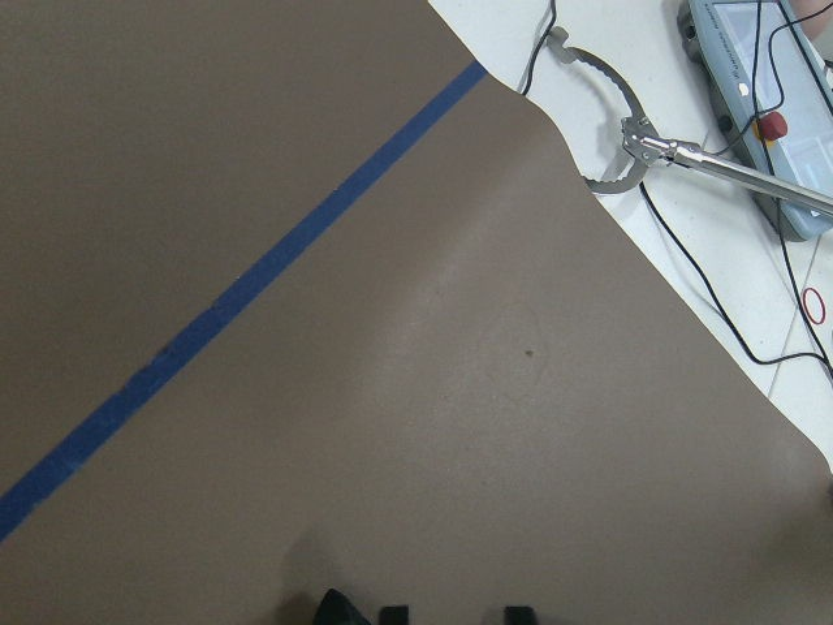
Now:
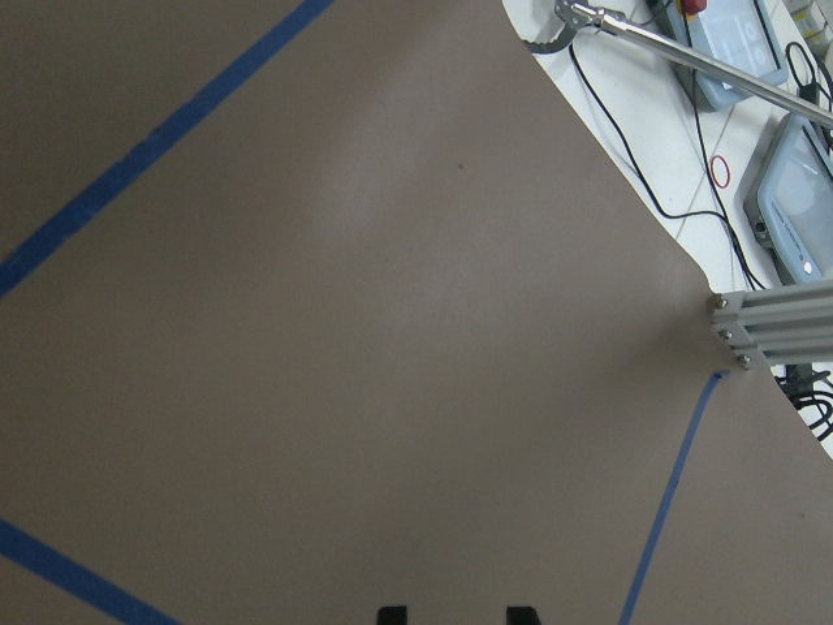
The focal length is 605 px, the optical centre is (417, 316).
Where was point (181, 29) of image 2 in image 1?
[203, 225]
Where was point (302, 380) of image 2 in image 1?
out of view
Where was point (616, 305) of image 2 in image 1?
[722, 506]
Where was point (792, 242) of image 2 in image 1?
out of view
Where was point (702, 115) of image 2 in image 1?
[789, 244]
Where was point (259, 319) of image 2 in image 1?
[278, 583]
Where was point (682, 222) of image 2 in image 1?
[776, 367]
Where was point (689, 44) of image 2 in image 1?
[771, 173]
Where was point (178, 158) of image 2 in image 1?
[189, 381]
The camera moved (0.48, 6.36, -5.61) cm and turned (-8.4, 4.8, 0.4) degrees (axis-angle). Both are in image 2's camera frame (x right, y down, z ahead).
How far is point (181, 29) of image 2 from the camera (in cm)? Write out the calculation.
Same point in image 1: (203, 225)
Lens distortion: small
Without the rotation = (203, 225) rotated by (8.4, -4.8, -0.4) degrees = (134, 128)
Shift in y = 128 - 29 = 99 px
Pixels from centre = 128 - 316 = -188 px
Depth = (focal length · move down - pixels from centre · move ahead) / shift = (605 · 6.36 - (-188) · (-5.61)) / 99 = (3847.8 - 1054.68) / 99 = 2793.12 / 99 = 28.2 cm
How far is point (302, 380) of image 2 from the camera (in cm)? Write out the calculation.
Same point in image 1: out of view, so can't triangulate
Depth ≈ 29.2 cm
